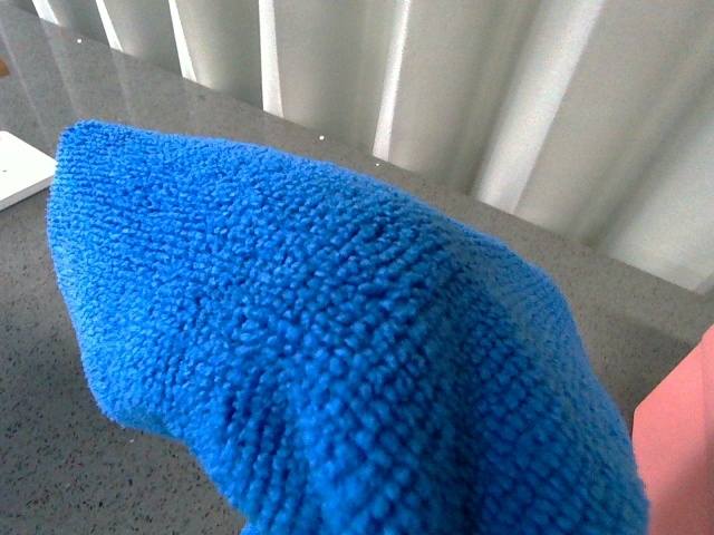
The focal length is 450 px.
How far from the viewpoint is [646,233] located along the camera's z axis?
0.449m

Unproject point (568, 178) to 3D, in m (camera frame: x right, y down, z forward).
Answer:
(0.216, -0.096, 0.451)

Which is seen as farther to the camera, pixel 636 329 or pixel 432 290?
pixel 636 329

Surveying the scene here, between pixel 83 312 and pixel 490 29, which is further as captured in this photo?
pixel 490 29

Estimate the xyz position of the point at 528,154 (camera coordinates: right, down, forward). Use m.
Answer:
(0.170, -0.118, 0.441)

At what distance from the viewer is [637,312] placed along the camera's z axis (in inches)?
16.07

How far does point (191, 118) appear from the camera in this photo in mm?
563

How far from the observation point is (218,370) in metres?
0.068

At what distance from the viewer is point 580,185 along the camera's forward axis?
45.8cm

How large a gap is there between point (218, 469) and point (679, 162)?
0.481 m

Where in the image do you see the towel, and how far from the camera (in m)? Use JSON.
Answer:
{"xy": [335, 357], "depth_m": 0.062}

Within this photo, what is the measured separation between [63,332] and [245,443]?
34.7cm

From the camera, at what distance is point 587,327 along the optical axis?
15.36 inches

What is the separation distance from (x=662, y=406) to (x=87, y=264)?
34.4 centimetres

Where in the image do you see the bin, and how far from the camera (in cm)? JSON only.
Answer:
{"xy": [681, 457], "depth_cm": 24.6}

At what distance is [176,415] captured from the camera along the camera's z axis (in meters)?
0.072

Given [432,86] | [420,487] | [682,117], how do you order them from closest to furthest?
[420,487] → [682,117] → [432,86]

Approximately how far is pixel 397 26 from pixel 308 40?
0.399ft

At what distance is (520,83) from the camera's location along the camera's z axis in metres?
0.425
